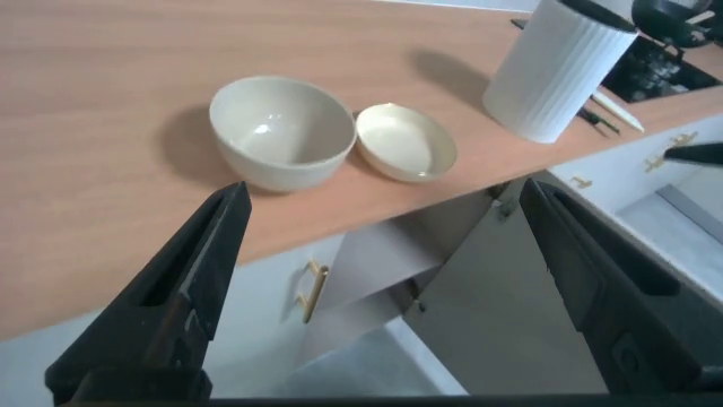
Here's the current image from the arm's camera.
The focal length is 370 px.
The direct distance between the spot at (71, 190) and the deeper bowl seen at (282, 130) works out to 210 millimeters.
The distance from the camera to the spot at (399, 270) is 810 millimeters.
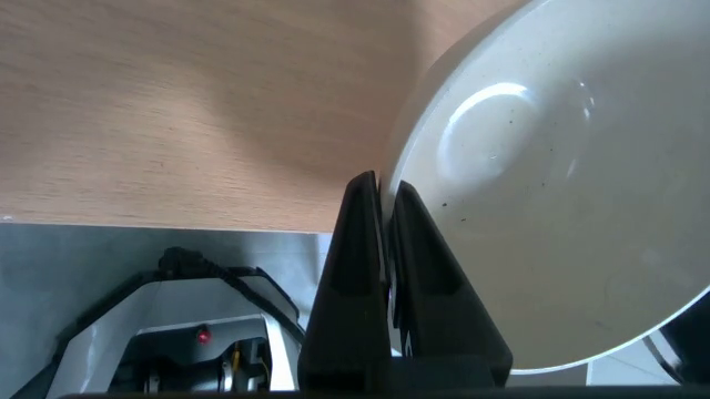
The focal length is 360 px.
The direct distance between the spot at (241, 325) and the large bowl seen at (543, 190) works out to 699 millimeters.
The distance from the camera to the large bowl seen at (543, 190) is 164 millimeters.
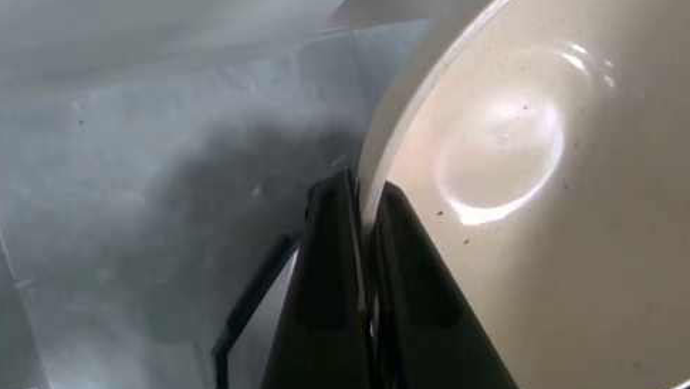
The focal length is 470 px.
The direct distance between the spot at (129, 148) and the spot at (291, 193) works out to 242 millimeters.
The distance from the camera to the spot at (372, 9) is 588 millimeters.
